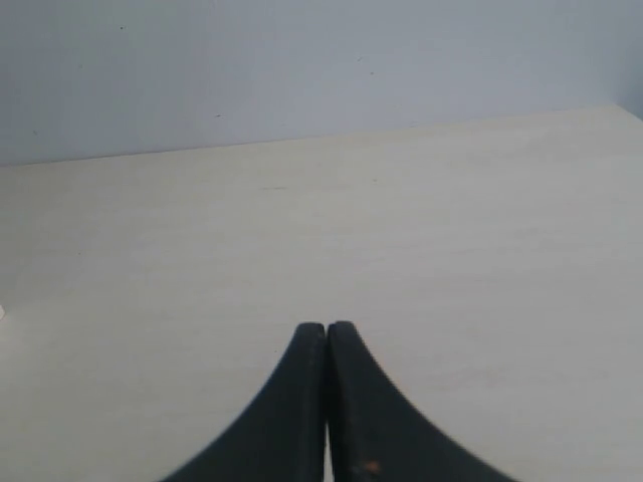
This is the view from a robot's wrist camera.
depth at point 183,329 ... 39.6 centimetres
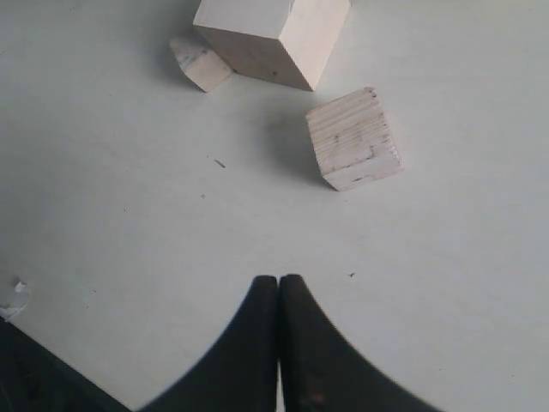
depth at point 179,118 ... 41.4 centimetres
